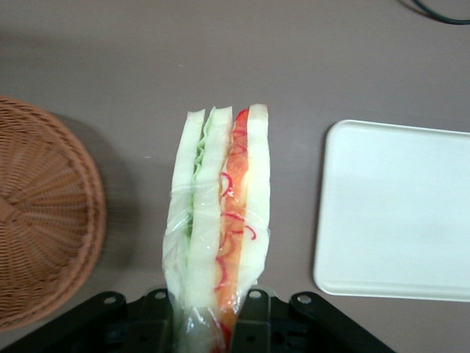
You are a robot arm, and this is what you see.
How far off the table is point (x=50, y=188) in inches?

0.7 inches.

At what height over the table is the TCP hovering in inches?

10.2 inches.

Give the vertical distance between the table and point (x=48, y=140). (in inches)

0.7 inches.

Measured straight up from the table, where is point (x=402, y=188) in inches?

0.0 inches.

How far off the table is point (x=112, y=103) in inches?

0.0 inches.

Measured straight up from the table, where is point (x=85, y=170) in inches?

2.3 inches.

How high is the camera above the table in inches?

16.5 inches.

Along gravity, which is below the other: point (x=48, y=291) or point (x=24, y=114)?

Point (x=48, y=291).

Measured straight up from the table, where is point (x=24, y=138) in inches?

0.6 inches.

